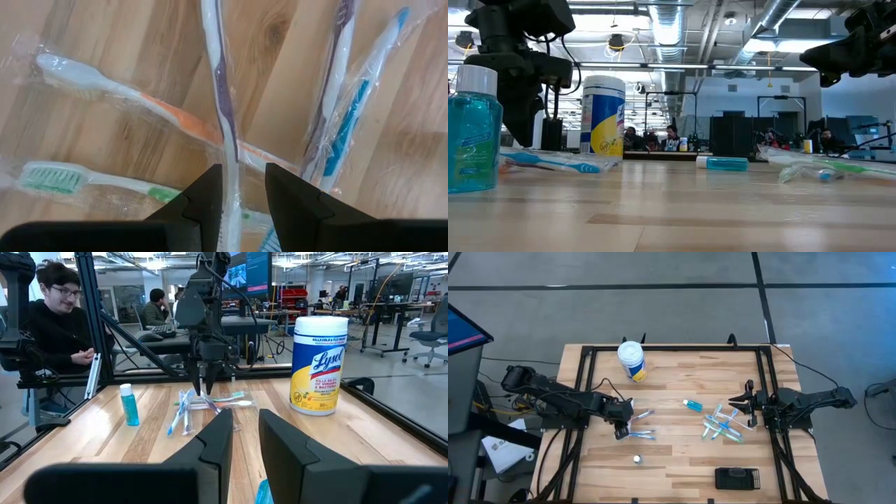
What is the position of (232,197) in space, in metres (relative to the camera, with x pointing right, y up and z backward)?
(0.004, -0.042, -0.138)

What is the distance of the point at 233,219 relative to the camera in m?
0.14

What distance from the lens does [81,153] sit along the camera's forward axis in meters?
0.13

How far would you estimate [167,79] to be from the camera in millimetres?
135

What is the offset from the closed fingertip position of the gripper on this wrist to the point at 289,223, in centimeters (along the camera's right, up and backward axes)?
(1.2, -1.4, 3.2)

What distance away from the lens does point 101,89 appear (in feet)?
0.42

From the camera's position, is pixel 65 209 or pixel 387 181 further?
pixel 387 181

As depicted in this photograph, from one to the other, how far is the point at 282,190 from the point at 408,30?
0.504 ft

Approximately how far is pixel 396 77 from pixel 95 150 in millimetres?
200

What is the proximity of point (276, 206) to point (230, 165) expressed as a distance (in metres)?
0.05

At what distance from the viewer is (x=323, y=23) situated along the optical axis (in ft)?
0.47

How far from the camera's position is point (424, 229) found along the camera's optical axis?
3.5cm

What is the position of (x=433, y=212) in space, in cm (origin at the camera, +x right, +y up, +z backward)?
(15.0, -6.1, -16.2)

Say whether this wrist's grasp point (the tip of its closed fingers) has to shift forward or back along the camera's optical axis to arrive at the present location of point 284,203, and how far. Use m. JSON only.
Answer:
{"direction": "back", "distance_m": 0.028}

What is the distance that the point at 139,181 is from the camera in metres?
0.13

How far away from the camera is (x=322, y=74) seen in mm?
145

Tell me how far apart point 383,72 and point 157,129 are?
15.3 cm

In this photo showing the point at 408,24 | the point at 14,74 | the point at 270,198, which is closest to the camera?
the point at 270,198

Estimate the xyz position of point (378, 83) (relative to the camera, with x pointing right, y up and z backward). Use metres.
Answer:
(0.103, 0.030, -0.151)

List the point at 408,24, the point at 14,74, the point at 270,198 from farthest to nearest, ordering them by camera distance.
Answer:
1. the point at 408,24
2. the point at 14,74
3. the point at 270,198

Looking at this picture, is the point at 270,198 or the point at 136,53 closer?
the point at 270,198

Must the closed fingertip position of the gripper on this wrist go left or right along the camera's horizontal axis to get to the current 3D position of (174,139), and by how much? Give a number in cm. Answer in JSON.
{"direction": "left", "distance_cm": 4.1}

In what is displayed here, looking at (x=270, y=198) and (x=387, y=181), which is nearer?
(x=270, y=198)

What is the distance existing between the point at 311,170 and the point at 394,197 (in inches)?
2.73

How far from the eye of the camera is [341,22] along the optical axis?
0.14m

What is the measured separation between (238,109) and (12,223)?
147mm

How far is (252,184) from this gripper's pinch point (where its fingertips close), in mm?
37
